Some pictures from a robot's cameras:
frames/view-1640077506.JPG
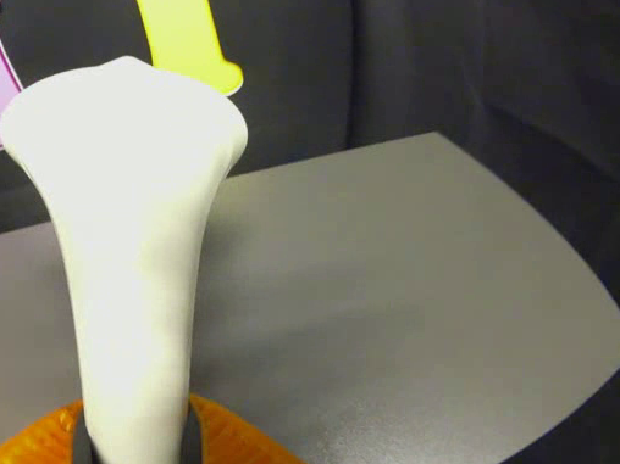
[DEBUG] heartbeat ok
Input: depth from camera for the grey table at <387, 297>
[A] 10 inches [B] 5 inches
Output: A
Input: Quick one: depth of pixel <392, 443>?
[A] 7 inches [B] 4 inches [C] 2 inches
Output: A
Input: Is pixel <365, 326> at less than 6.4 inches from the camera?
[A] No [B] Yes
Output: A
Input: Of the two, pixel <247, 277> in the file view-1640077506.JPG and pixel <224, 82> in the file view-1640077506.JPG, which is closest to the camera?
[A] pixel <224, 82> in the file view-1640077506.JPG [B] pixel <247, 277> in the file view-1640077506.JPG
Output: B
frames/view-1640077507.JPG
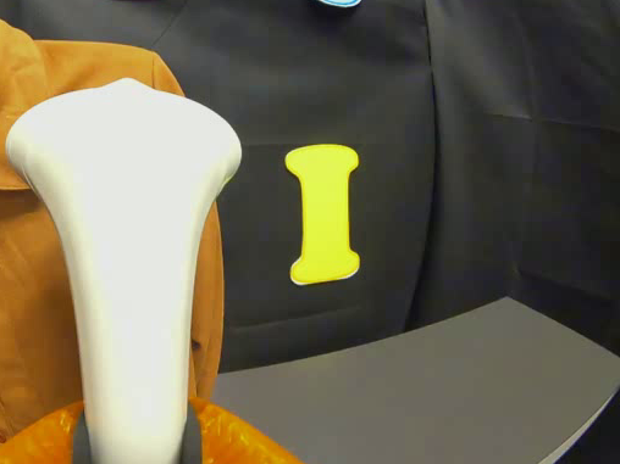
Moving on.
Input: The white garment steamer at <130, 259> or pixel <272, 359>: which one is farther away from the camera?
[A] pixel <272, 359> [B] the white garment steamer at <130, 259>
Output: A
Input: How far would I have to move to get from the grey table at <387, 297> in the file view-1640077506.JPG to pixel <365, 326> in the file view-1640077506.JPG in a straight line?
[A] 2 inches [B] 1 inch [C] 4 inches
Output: B
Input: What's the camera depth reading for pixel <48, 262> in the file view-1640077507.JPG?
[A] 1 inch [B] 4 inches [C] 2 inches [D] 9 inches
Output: D
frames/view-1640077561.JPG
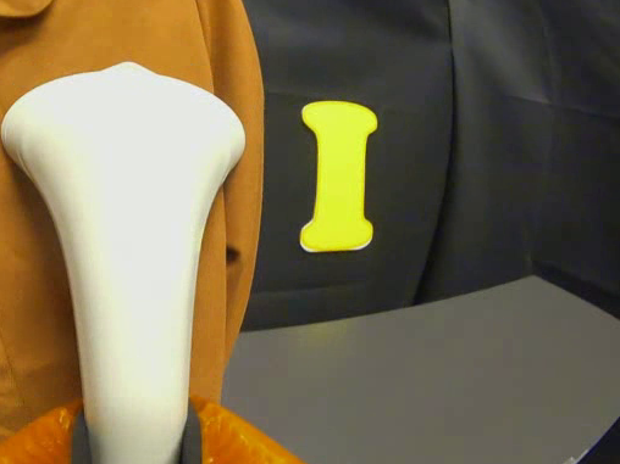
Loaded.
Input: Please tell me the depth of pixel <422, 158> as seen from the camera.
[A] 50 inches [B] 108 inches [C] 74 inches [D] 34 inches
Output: D
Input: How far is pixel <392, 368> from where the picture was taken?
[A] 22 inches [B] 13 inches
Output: B
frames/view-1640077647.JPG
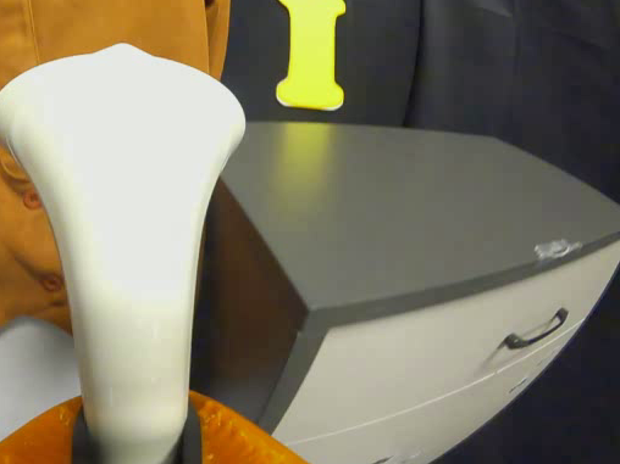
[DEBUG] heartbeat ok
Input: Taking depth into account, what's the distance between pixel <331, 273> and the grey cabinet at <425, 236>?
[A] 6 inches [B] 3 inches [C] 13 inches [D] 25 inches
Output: B
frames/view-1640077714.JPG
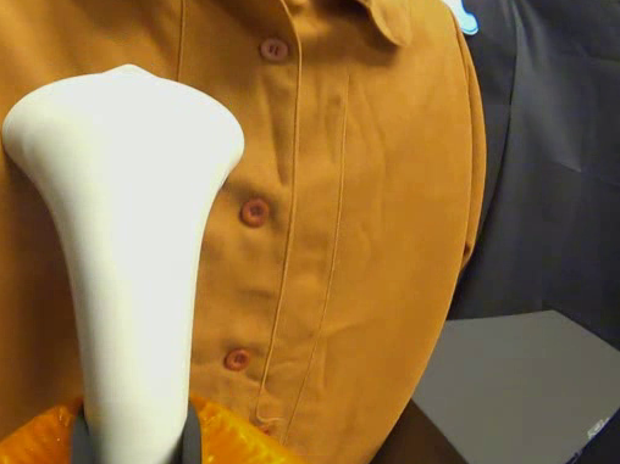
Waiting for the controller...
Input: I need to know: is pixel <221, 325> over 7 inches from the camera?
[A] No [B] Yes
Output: B
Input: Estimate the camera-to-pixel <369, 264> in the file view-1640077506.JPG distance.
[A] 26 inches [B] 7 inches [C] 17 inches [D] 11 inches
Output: D
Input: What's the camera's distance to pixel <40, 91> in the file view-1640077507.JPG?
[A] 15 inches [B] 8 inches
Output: B
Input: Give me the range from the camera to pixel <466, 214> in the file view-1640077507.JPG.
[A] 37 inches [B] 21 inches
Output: A
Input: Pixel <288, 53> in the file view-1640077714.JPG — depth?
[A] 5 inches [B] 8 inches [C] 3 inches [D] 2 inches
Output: B
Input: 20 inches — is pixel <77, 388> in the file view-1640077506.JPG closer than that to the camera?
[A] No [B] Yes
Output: B
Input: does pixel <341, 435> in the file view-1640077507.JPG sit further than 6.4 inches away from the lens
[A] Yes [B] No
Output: A
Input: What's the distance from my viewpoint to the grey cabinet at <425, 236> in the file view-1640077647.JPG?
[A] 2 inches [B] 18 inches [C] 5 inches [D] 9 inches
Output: D
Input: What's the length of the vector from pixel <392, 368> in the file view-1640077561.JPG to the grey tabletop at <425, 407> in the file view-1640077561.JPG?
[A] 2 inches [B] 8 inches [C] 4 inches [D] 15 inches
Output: A
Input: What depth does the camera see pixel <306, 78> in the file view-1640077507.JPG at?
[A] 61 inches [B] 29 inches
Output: B
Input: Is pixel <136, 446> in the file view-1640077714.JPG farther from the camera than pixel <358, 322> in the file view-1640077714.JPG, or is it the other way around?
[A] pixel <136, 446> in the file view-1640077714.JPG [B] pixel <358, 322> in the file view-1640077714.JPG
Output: B
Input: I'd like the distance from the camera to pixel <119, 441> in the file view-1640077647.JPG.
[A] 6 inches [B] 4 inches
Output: B
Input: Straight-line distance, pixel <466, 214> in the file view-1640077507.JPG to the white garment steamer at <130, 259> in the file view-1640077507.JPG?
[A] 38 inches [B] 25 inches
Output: A
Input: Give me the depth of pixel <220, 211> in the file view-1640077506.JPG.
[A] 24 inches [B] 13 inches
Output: B
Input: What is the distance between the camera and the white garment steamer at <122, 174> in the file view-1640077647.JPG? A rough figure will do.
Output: 4 inches.
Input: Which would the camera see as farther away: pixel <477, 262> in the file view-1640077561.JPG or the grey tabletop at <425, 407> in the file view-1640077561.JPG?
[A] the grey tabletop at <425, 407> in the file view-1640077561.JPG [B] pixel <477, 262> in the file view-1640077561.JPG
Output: B
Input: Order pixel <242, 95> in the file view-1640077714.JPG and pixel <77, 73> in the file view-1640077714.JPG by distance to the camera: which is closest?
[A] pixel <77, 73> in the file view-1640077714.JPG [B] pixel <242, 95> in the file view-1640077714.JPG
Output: A
